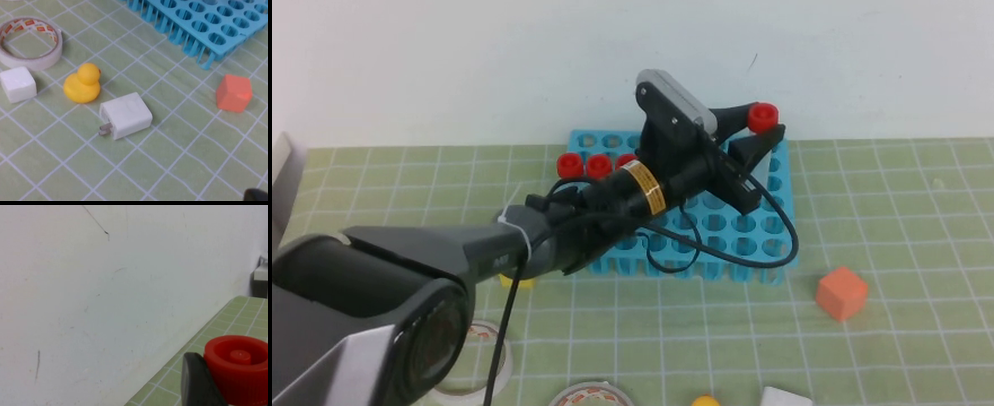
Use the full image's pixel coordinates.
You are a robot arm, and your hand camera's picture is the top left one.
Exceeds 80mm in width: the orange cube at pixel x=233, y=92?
no
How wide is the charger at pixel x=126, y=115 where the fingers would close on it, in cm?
It's about 5.7cm across.
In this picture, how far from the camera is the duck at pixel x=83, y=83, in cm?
It's about 43.6cm away.
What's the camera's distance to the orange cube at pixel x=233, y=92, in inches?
Around 18.2in.
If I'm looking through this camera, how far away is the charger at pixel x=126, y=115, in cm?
41.5cm or so.
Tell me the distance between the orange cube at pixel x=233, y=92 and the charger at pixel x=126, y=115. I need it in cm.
About 15.7cm apart.
